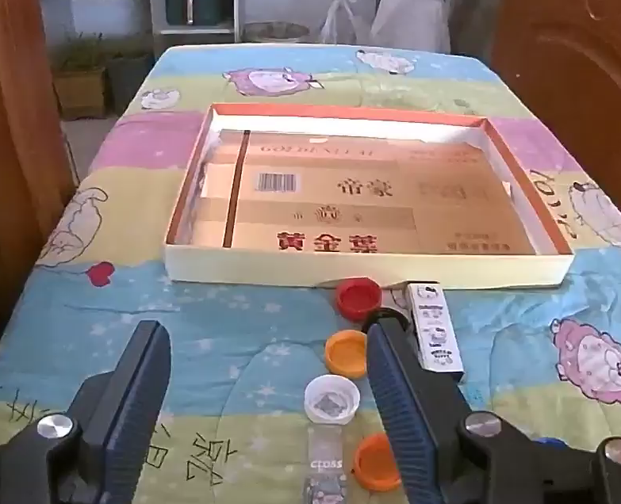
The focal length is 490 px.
When the shallow cardboard tray @ (x=355, y=270) and the white cap @ (x=333, y=399) are compared by camera distance, the farther is the shallow cardboard tray.
From where the picture was taken, the spot at pixel (x=61, y=475) is about 67 mm away.
From the lens, the white box @ (x=436, y=337) is about 296 mm away.
From the viewpoint of this photo, the spot at pixel (x=561, y=391) is 276 mm away.
The spot at pixel (x=102, y=1) sits 1759 mm from the camera.
Of the spot at pixel (x=381, y=292) and the spot at pixel (x=0, y=393), the more remote from the camera is the spot at pixel (x=381, y=292).
